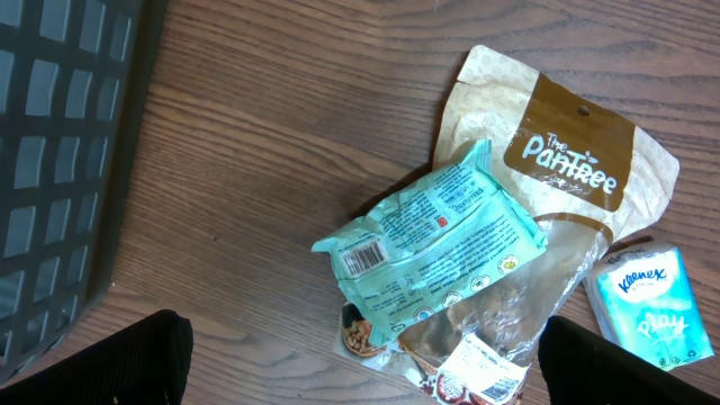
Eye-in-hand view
Operator: which direction does the teal packet at 448,234 need to be dragged to reach the brown PanTree pouch at 586,170, right or left?
Robot: Right
Operator: From the camera's view, to reach the teal packet at 448,234, which way must the small Kleenex pack at 636,281 travel horizontally?
Robot: Left
Operator: The dark lattice basket at 79,44 needs to end up where the teal packet at 448,234 is; how far left/right, up/down and forward/back should it go by the camera's axes? [centimeters]
Robot: 19.4 centimetres right / 9.9 centimetres down / 3.1 centimetres forward
